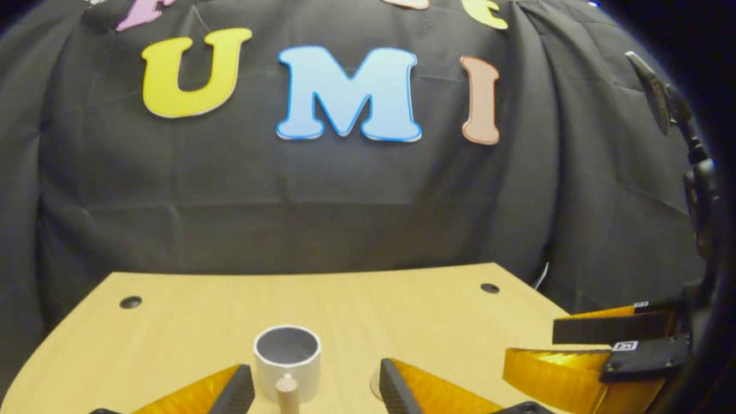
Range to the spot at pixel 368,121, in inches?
25.6 in or so.
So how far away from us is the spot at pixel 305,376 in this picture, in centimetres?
25.3 cm, roughly.
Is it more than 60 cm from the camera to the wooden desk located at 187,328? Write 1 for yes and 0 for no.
0
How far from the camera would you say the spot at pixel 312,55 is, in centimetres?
The spot at pixel 312,55 sits about 57.5 cm away.
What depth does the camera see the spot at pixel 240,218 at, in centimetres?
Its depth is about 63.0 cm.
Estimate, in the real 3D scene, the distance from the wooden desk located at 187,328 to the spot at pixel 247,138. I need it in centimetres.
It comes to 50.0 cm.
